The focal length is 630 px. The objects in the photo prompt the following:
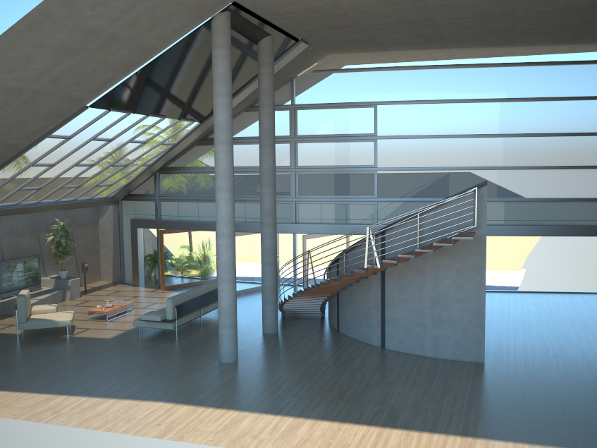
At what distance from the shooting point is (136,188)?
21174mm

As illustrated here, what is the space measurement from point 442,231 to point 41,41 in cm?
797

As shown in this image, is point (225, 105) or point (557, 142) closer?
point (225, 105)

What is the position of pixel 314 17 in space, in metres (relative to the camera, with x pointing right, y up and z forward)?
(0.34, 4.43, 13.45)

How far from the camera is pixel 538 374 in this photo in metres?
11.6

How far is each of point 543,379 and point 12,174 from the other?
12.4m

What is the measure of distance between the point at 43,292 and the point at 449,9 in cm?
1367

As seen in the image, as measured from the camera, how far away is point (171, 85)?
1430 cm

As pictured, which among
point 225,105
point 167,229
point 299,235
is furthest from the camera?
point 299,235

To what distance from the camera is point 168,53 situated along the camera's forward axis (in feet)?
41.7

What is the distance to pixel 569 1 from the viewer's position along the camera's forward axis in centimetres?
1213

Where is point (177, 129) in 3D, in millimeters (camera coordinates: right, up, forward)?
(-3364, 2624, 17504)

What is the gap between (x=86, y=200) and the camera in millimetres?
19575

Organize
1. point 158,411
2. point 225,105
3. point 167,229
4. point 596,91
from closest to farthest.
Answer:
point 158,411
point 225,105
point 596,91
point 167,229

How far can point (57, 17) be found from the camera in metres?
9.73

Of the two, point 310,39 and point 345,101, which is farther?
point 345,101

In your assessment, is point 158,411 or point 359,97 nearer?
point 158,411

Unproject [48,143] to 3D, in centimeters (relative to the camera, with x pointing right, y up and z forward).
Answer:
(-555, 178, 1408)

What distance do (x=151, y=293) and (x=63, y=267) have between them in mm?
2749

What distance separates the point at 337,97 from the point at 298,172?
97.1 inches

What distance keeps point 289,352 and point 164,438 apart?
4.52 metres

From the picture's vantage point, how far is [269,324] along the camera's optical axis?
14902mm

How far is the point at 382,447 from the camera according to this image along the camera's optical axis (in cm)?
873
